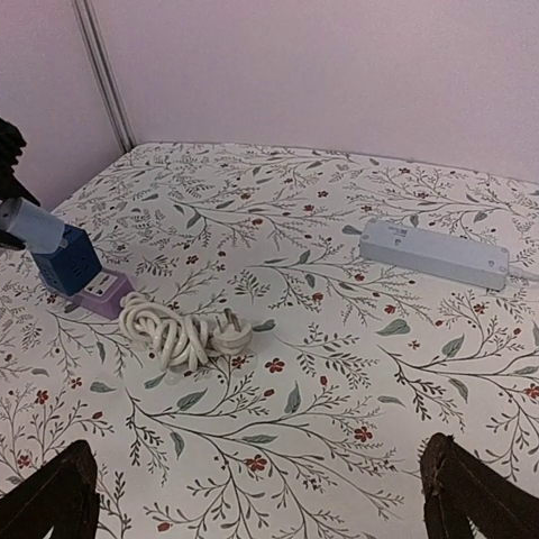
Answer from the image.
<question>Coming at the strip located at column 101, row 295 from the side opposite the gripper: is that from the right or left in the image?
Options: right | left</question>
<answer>left</answer>
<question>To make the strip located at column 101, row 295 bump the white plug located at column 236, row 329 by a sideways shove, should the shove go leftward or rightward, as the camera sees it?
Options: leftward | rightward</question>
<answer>rightward</answer>
